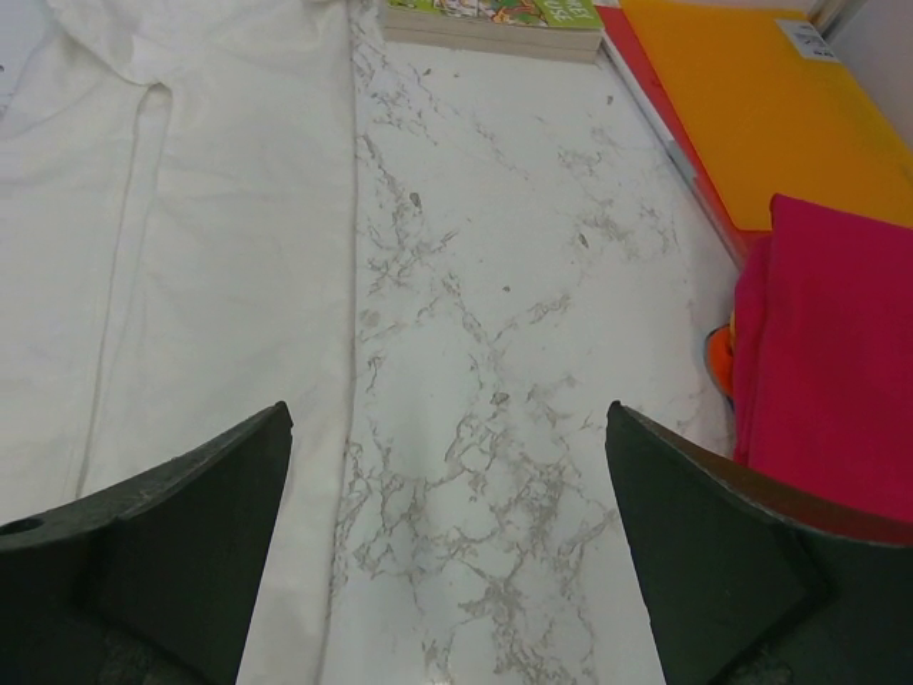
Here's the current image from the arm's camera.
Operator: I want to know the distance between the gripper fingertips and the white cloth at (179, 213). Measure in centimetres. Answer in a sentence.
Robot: I'd put it at 29.4 cm.
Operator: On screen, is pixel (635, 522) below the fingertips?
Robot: Yes.
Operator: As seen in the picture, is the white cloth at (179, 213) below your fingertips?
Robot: No.
